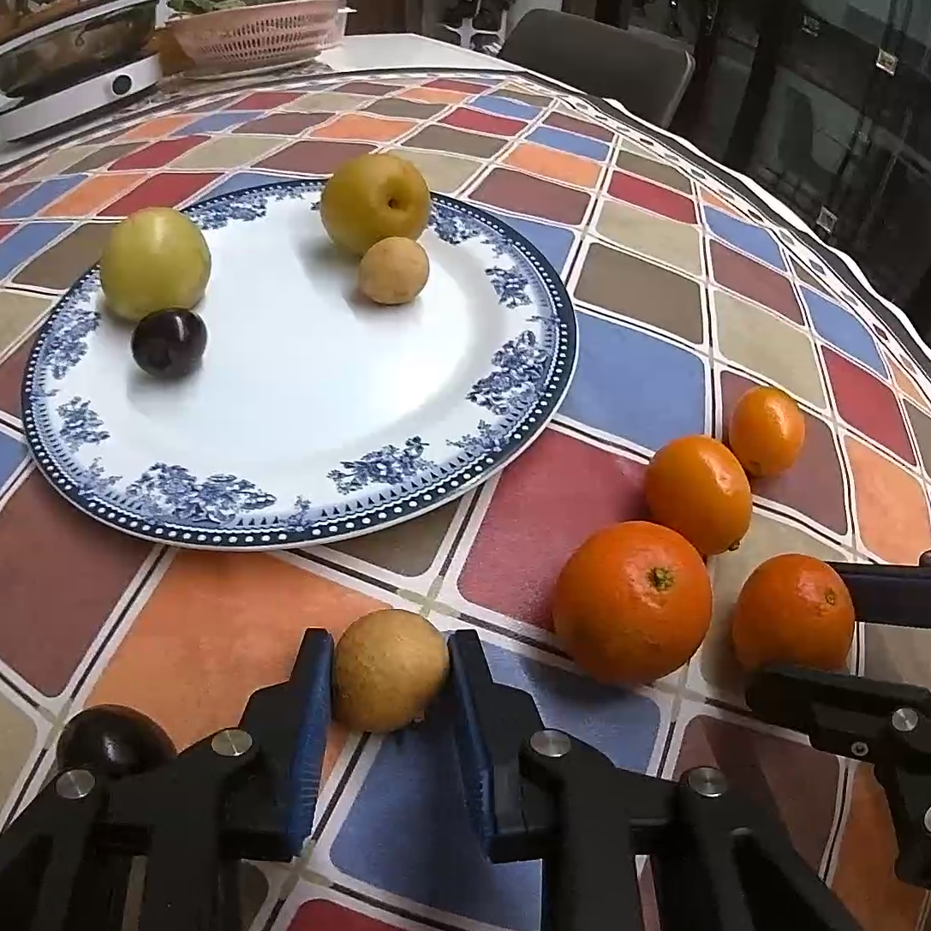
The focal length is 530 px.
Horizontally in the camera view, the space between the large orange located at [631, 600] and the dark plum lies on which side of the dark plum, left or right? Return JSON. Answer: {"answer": "right"}
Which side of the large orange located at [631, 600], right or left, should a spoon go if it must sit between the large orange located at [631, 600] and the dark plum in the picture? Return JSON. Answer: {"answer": "left"}
